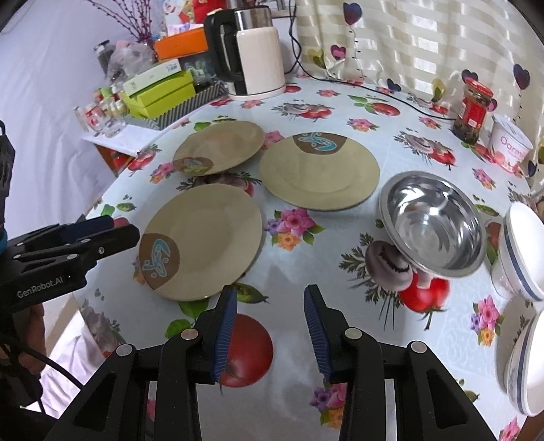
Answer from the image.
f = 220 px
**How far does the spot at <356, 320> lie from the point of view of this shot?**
Maybe 0.166 meters.

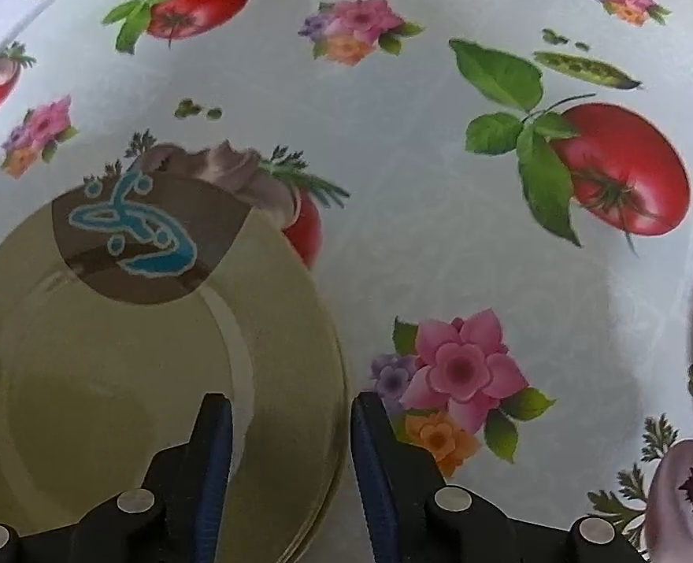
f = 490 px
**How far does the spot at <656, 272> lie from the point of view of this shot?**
Maybe 0.158 meters.

